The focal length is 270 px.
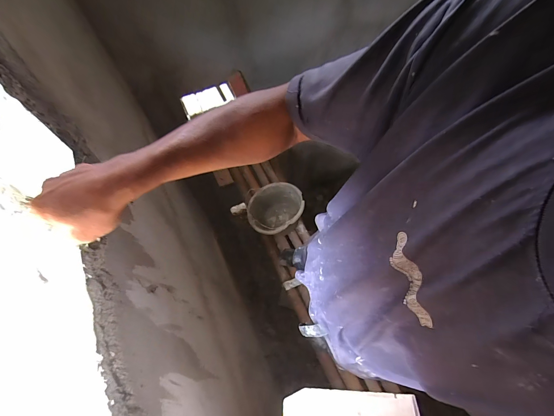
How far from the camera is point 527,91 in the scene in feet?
0.534

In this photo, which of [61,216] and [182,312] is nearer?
[61,216]

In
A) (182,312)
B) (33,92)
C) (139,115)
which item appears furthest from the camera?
(139,115)

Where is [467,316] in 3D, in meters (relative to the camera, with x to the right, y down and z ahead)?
(0.144, 0.082, 0.207)

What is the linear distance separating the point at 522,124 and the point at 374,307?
0.249 metres

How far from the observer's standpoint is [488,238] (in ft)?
0.588

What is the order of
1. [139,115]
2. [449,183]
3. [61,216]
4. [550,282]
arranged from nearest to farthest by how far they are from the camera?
1. [550,282]
2. [449,183]
3. [61,216]
4. [139,115]

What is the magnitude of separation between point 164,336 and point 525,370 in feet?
2.006

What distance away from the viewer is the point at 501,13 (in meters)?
0.167

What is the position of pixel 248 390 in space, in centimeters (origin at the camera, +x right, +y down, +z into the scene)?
(-10.8, 68.5, 103.2)

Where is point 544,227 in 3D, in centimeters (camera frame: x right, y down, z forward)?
(15.0, 1.1, 15.4)

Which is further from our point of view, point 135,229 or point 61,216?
point 135,229

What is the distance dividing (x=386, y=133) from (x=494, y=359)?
19.8 cm

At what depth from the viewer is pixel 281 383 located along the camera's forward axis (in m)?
2.381

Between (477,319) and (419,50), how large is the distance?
0.202 m

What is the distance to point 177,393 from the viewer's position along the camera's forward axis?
0.542m

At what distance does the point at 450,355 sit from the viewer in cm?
23.5

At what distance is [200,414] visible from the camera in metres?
0.607

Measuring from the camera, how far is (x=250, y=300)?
9.162ft

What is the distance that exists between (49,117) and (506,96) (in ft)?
2.233

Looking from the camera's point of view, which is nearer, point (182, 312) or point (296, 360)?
point (182, 312)

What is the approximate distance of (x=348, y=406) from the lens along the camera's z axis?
1.481 ft

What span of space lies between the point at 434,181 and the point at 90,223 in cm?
33.2
